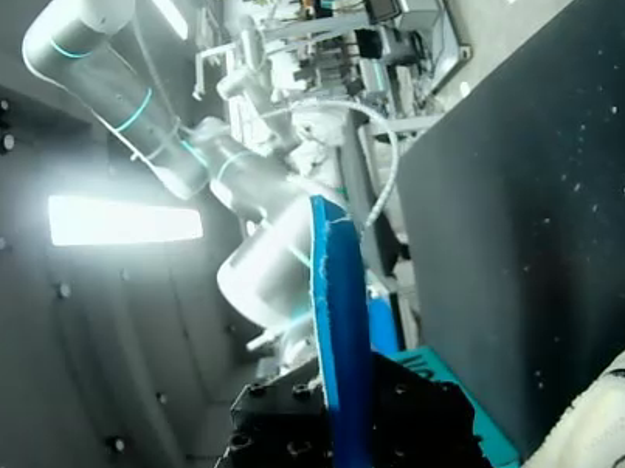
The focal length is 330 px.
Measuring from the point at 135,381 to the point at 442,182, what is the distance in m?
3.519

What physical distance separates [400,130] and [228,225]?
447.0 cm

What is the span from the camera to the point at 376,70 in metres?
2.782

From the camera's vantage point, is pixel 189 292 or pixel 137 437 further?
pixel 189 292

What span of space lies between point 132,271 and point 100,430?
1692mm

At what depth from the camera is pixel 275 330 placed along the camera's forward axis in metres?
0.362

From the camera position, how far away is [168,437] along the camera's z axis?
2.980 m

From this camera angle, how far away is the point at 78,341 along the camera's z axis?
7.190 feet

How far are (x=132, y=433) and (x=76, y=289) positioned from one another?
4.978ft

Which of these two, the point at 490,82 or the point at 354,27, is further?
the point at 354,27

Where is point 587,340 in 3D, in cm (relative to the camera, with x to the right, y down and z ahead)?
(17.7, 7.0, 15.0)

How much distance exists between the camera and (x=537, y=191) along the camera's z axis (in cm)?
19.4

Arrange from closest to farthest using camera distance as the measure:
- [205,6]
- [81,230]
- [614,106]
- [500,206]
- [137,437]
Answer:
[614,106] < [500,206] < [81,230] < [137,437] < [205,6]

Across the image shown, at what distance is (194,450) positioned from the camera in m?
3.317

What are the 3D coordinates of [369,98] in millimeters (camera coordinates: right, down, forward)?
(546, -1357, 3039)

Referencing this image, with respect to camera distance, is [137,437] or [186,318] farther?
[186,318]

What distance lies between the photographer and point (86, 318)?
2.350 meters

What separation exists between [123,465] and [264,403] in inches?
138.95

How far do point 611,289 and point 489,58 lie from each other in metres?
1.533

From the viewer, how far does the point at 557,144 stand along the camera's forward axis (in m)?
0.159

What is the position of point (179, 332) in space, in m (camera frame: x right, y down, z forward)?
(-1.715, 1.224, 3.788)

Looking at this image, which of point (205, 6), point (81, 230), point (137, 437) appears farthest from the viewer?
point (205, 6)

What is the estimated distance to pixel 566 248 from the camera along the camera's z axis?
16.8 cm
